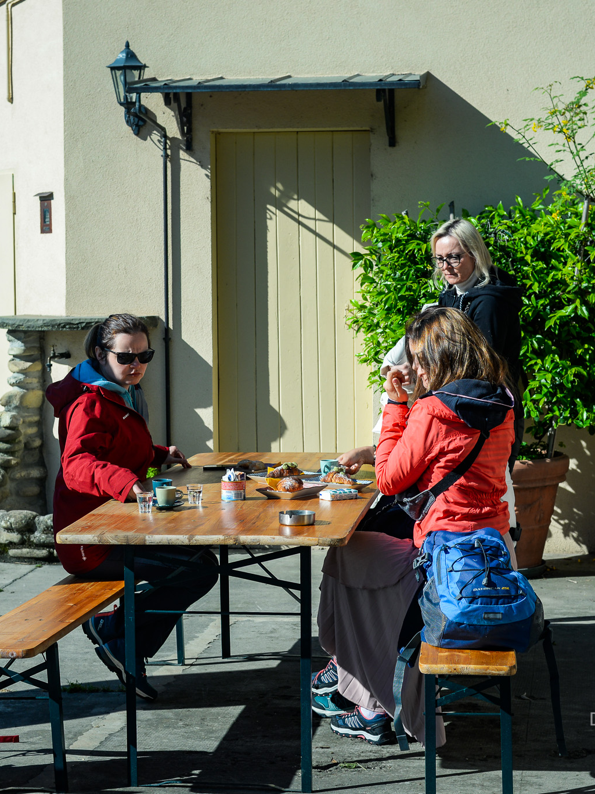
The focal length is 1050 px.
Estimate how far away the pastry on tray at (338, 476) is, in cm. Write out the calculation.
Opposite edges: (320, 479), (355, 481)
True span: about 13.7 cm
Span in the image = sqrt((355 - 320)^2 + (481 - 479)^2) = 35 px
Distance from the camera = focal length * true span / span in the image = 1050 * 13.7 / 35 = 411.0 cm
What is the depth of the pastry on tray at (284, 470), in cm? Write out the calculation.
Opposite edges: (266, 475), (302, 470)
True span: about 14.9 cm
Span in the image = sqrt((302 - 266)^2 + (475 - 470)^2) = 36 px
Distance from the camera = focal length * true span / span in the image = 1050 * 14.9 / 36 = 434.6 cm
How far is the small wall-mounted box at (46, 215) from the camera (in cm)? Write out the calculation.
Opposite edges: (44, 192), (48, 233)
True span: about 28.2 cm
Span in the image = sqrt((48 - 44)^2 + (233 - 192)^2) = 41 px
Distance from the camera = focal length * true span / span in the image = 1050 * 28.2 / 41 = 722.2 cm
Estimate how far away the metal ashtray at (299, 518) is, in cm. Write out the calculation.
Opposite edges: (279, 517), (314, 517)
True span: about 11.5 cm
Span in the image = 314 - 279 = 35 px
Distance from the camera = focal length * true span / span in the image = 1050 * 11.5 / 35 = 345.0 cm
